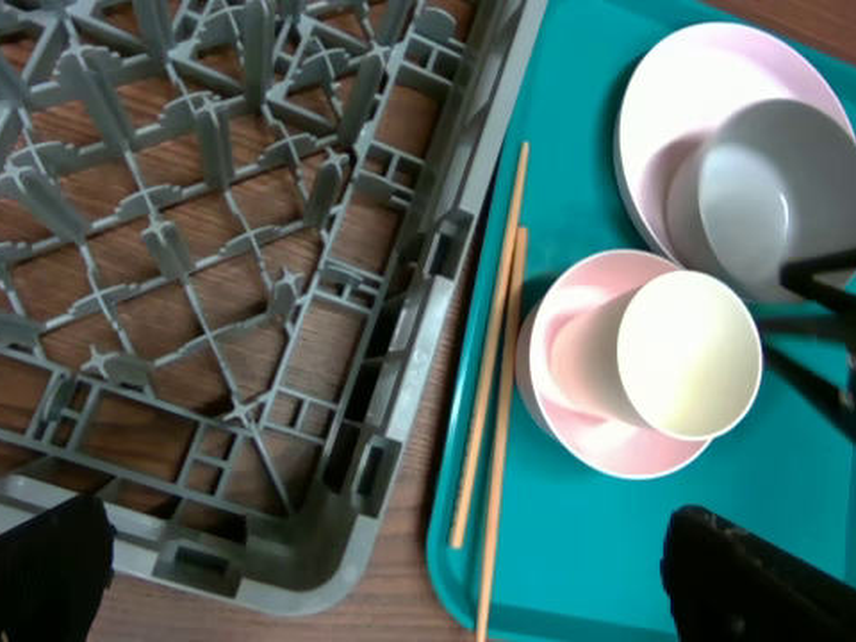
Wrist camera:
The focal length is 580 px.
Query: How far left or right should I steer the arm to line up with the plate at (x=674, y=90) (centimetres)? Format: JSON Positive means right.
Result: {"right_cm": 18.6}
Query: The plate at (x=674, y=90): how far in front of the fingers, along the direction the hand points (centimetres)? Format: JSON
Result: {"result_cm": 33.4}
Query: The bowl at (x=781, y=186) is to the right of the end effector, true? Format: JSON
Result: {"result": true}
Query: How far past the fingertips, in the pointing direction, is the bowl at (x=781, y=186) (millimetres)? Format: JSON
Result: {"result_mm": 308}
